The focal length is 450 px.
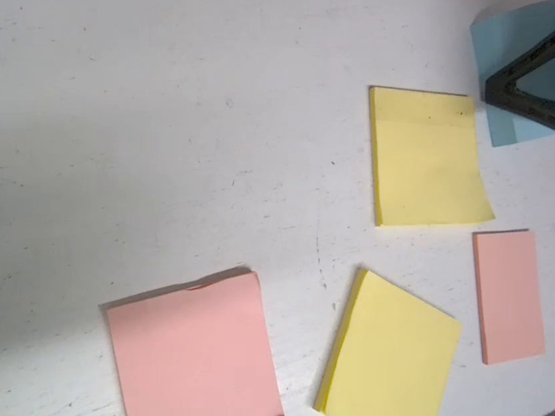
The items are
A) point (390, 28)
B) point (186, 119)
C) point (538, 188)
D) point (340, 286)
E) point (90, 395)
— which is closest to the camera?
point (90, 395)

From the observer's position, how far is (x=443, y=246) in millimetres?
293

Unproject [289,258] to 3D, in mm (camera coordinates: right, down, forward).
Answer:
(5, 26, 244)

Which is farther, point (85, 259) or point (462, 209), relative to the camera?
point (462, 209)

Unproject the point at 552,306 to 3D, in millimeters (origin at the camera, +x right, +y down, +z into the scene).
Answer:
(184, 64, 331)

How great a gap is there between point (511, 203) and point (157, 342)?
9.82 inches

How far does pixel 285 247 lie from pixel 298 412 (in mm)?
82

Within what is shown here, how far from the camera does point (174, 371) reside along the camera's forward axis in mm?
203

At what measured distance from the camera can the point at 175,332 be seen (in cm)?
20.6

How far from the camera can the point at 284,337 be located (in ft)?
0.782

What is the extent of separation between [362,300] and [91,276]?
14.6 cm

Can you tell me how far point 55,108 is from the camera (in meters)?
0.195

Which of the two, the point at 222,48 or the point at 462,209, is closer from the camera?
the point at 222,48

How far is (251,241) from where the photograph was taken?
0.234 meters

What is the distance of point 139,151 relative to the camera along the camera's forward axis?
0.212 metres

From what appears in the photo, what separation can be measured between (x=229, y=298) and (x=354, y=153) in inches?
4.30

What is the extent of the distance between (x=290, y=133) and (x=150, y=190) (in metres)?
0.084

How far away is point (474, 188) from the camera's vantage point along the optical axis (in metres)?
0.306

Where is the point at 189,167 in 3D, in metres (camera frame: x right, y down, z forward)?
(-0.046, -0.019, 0.222)

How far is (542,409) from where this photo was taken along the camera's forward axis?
1.044ft

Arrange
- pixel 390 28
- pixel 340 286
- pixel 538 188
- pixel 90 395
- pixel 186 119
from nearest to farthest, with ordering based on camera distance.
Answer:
pixel 90 395, pixel 186 119, pixel 340 286, pixel 390 28, pixel 538 188

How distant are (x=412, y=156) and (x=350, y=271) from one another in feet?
0.256
